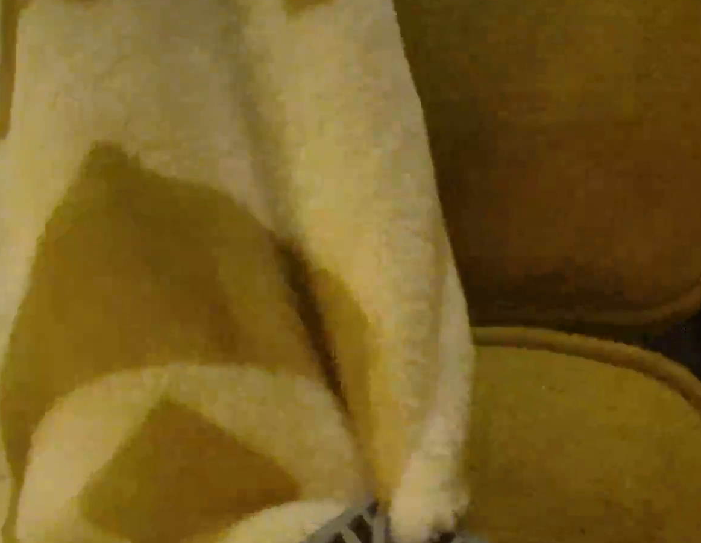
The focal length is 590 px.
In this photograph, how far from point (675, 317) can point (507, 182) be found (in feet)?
0.253

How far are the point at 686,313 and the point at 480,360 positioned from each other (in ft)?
0.267

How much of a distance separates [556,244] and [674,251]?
0.040 meters

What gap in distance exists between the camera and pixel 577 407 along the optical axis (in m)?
0.159

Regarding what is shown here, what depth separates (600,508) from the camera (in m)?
0.140

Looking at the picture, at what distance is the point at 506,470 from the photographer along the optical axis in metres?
0.150

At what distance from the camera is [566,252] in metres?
0.189

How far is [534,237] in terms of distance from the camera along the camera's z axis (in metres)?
0.191

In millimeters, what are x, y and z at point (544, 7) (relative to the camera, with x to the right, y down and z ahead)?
(63, -88, 193)

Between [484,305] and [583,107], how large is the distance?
2.86 inches

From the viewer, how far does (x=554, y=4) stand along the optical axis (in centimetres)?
19.3

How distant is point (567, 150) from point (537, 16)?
0.046 meters

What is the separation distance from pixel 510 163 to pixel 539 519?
4.41 inches

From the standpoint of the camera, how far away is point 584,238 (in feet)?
0.613

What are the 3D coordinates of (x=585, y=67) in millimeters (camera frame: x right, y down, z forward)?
(75, -68, 188)

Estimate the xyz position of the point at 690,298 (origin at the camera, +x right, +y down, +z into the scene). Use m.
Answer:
(0.117, 0.007, 0.190)

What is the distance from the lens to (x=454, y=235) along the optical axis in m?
0.200

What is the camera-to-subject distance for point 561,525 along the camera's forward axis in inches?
5.44
